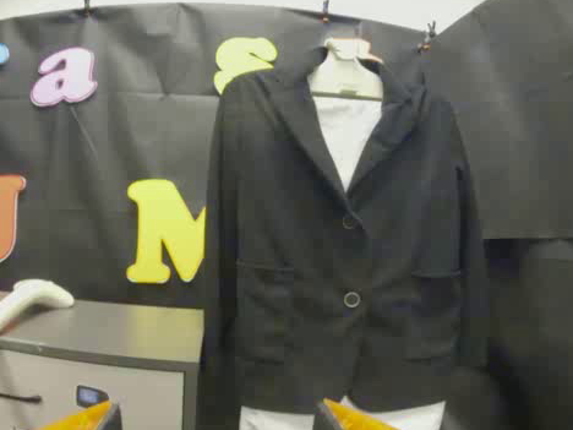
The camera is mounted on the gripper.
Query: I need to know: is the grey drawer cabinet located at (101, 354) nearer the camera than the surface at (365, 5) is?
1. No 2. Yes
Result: 2. Yes
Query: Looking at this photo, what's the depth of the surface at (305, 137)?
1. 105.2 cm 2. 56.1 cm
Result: 2. 56.1 cm
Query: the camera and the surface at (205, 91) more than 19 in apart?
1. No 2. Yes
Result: 2. Yes
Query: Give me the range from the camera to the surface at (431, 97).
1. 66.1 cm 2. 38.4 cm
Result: 1. 66.1 cm
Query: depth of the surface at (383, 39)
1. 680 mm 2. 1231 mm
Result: 2. 1231 mm
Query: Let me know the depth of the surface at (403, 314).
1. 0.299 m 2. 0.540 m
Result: 2. 0.540 m
